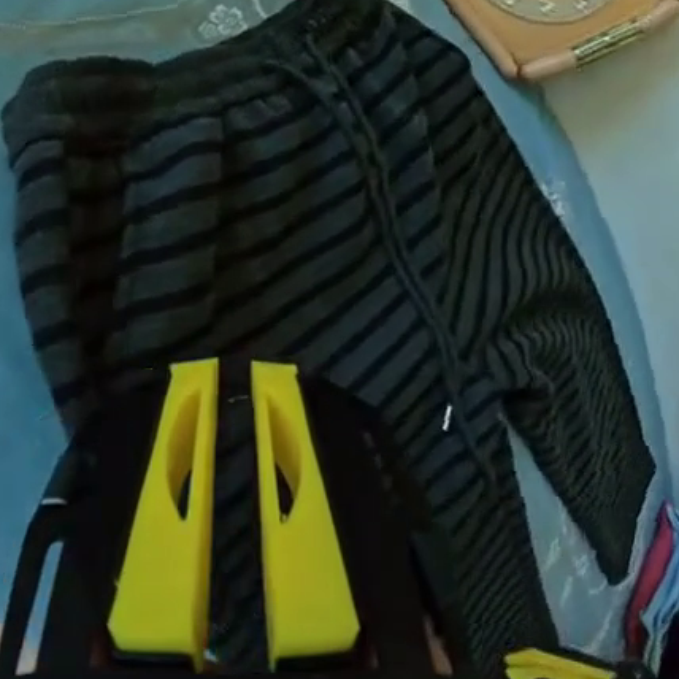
distance camera to point column 300, row 337 (millimeters) = 290
point column 552, row 386 distance from lens (millimeters) = 520
nearer to lens (point column 283, row 27 / point column 69, row 26) = point column 69, row 26
point column 452, row 199 vs point column 590, row 454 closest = point column 452, row 199
camera range to point column 42, row 416 (millimeters) = 199
dist point column 69, row 26 to point column 283, row 27 (millimeters) = 161
